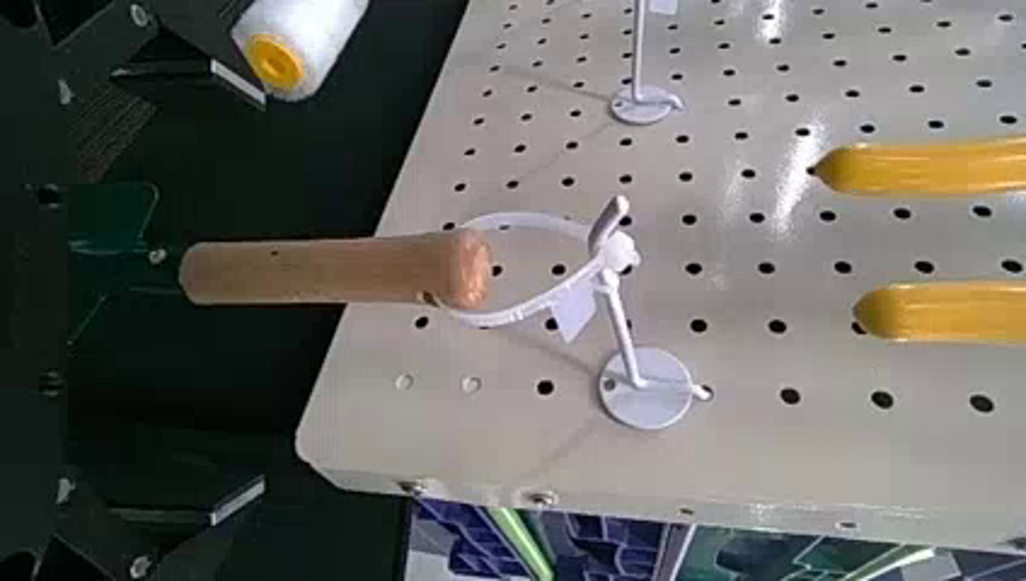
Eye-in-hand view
Report the depth value at the handle at column 429, row 267. Give it in cm.

That's 12.5 centimetres.

Can the hand, opened 3.4 centimetres, get around the handle at column 429, row 267?

yep

